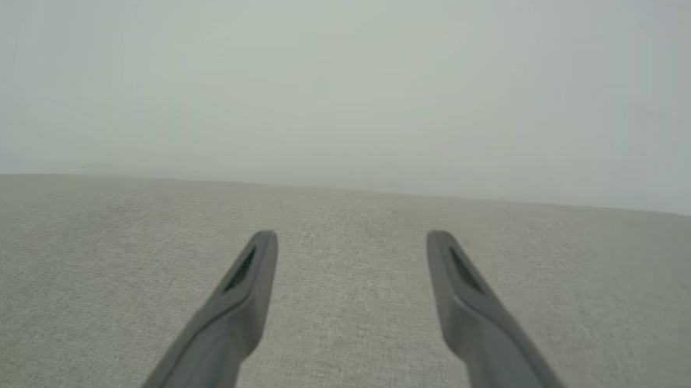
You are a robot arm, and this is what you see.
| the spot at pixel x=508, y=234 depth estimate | 35.8 cm. |
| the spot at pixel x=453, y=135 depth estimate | 56.0 cm. |
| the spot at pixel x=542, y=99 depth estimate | 51.5 cm. |
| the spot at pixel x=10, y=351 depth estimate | 24.9 cm. |
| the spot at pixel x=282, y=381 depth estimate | 22.3 cm. |
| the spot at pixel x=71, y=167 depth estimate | 73.8 cm. |
